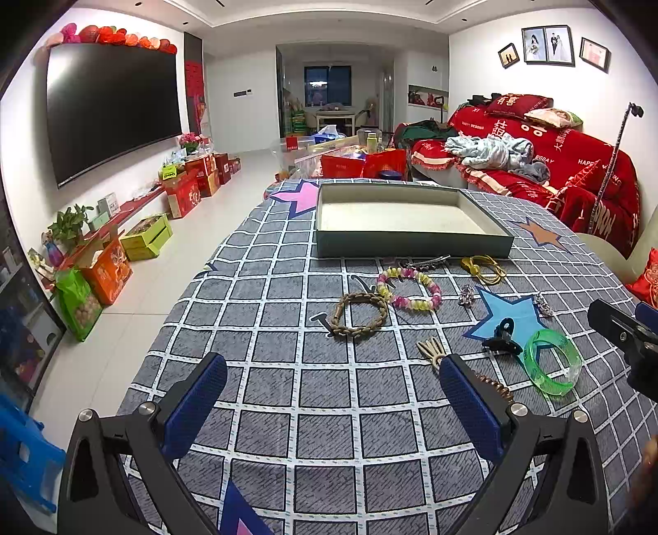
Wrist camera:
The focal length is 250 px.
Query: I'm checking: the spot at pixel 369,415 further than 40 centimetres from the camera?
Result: No.
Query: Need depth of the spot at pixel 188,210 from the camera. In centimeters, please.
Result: 200
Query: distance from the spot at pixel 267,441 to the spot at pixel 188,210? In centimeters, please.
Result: 238
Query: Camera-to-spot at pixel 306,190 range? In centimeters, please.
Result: 54
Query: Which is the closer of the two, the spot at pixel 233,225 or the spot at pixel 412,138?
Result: spot at pixel 233,225
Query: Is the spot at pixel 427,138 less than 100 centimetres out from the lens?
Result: No.
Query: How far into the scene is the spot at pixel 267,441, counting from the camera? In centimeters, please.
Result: 14
